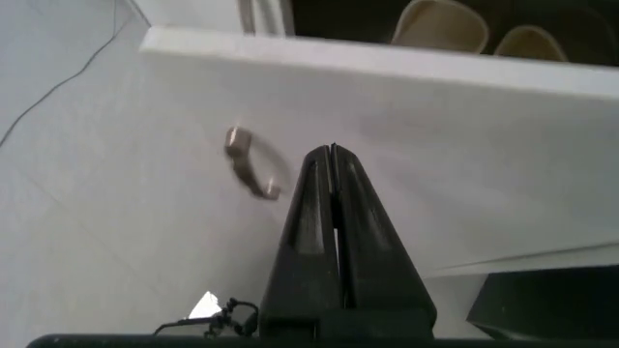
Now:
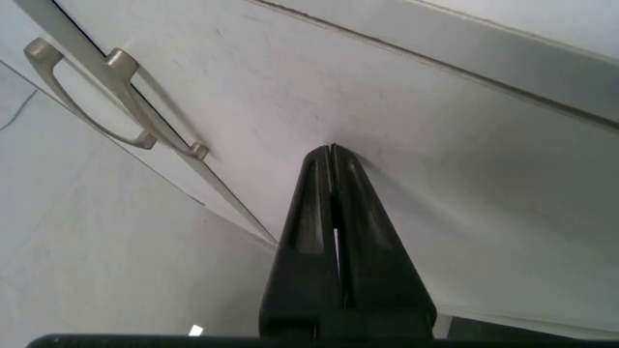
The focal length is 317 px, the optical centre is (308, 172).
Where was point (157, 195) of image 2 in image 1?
[210, 150]
